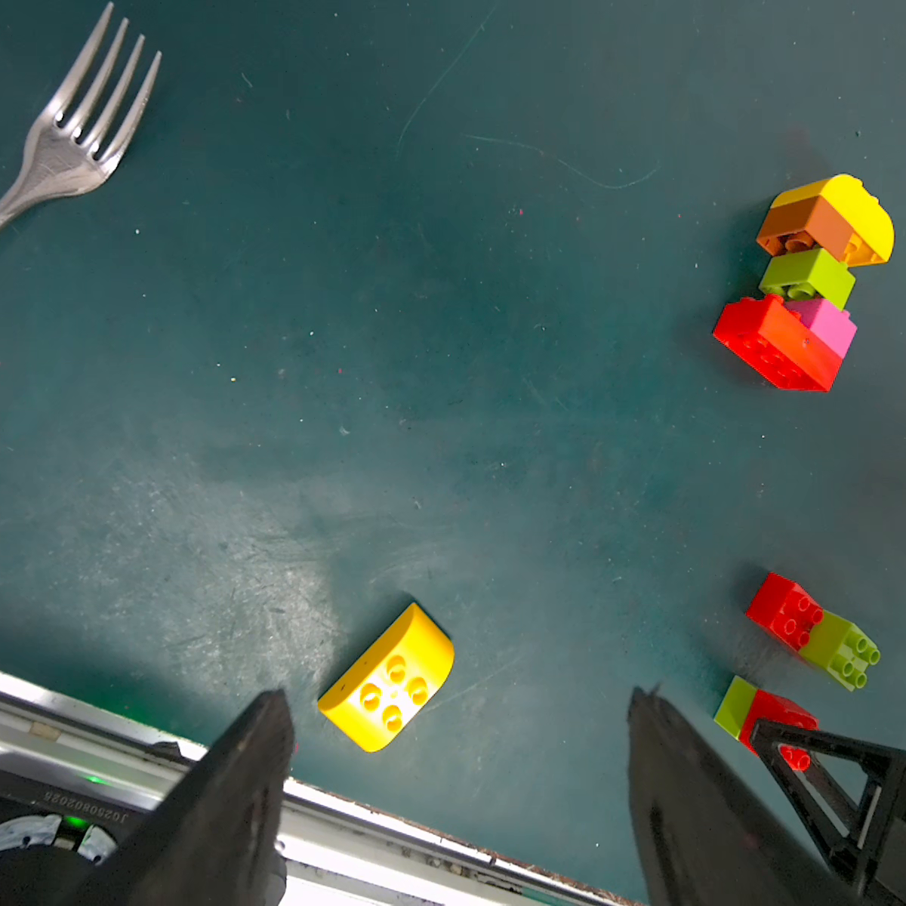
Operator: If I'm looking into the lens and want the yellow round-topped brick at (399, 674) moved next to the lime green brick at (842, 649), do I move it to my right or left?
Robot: Left
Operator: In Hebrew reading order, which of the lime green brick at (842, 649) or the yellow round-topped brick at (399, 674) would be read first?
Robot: The lime green brick
